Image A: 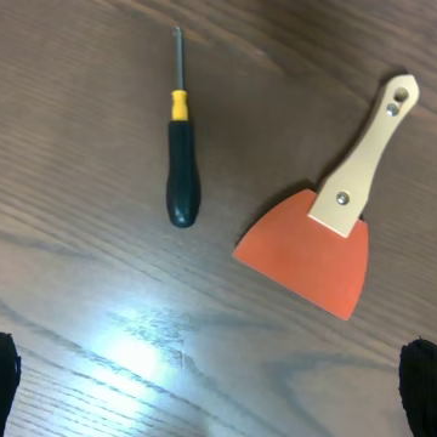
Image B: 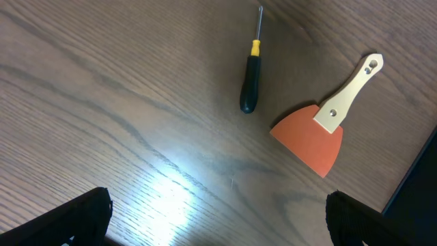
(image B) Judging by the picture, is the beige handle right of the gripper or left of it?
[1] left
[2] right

[2]

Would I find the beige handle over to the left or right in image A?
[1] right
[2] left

[1]

